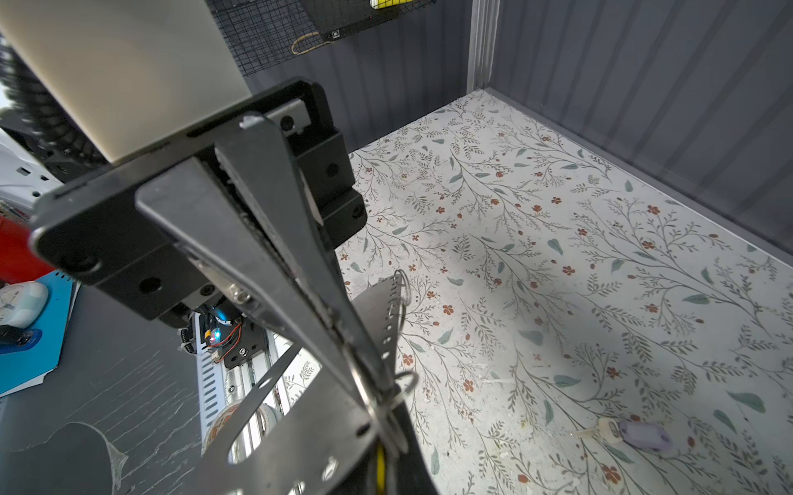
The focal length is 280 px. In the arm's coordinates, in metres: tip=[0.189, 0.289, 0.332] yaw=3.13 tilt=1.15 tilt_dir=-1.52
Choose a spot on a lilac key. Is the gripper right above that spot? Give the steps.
Lilac key: at (643, 435)
Spot straight below the gripper: (386, 401)
Gap right in the image ≈ 0.248 m
Gap up in the image ≈ 0.021 m, ignoring height (the point only appears below the landing spot because of the viewpoint)
Image right, in the arm's axes = (cos(yaw), sin(yaw)) = (cos(3.13), sin(3.13)) = (-1.000, 0.012)
Image up, in the arm's axes = (-sin(yaw), cos(yaw)) = (-0.012, -1.000)
Move = gap right * image right + gap up * image up = 0.248 * (-1.000, 0.012) + 0.021 * (-0.012, -1.000) = (-0.248, -0.018) m
Goal = tip + move = (0.189, 0.289) + (-0.248, -0.018) = (-0.059, 0.271) m
Distance to move = sqrt((-0.248)^2 + (-0.018)^2) = 0.249 m
Lined up (within 0.02 m)? 0.249 >= 0.02, so no
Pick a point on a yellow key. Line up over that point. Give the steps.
Yellow key: at (380, 469)
Spot straight below the gripper: (386, 401)
Gap right in the image ≈ 0.003 m
Gap up in the image ≈ -0.019 m
Image right, in the arm's axes = (cos(yaw), sin(yaw)) = (cos(3.13), sin(3.13)) = (-1.000, 0.012)
Image up, in the arm's axes = (-sin(yaw), cos(yaw)) = (-0.012, -1.000)
Move = gap right * image right + gap up * image up = 0.003 * (-1.000, 0.012) + (-0.019) * (-0.012, -1.000) = (-0.003, 0.019) m
Goal = tip + move = (0.189, 0.289) + (-0.003, 0.019) = (0.186, 0.308) m
Distance to move = sqrt((-0.003)^2 + 0.019^2) = 0.019 m
Lined up to begin with (within 0.02 m)? 0.019 < 0.02, so yes
